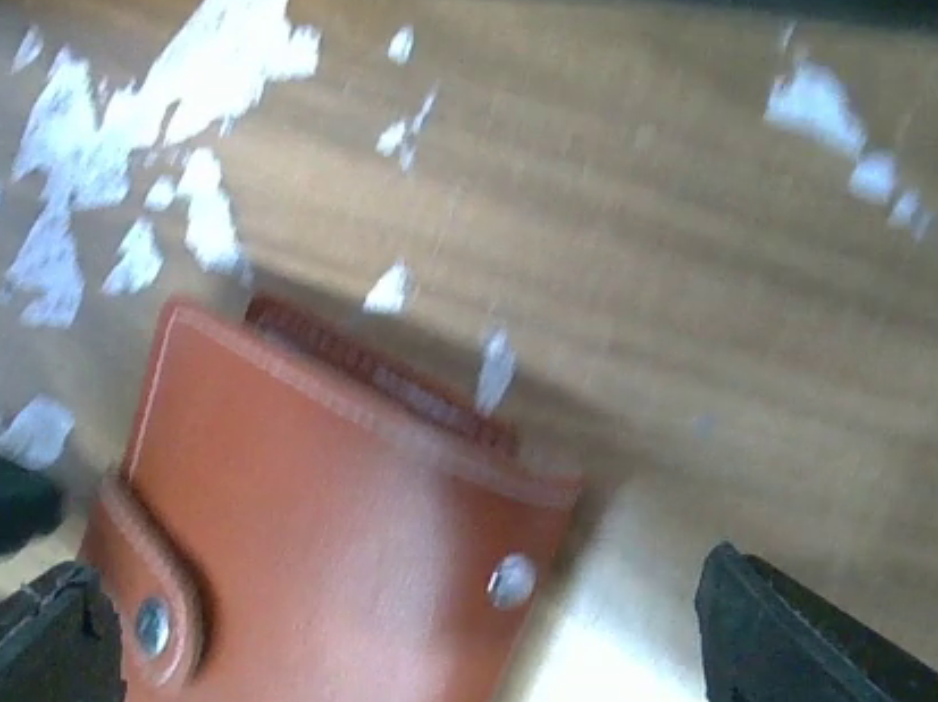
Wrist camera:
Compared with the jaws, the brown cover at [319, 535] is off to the left.
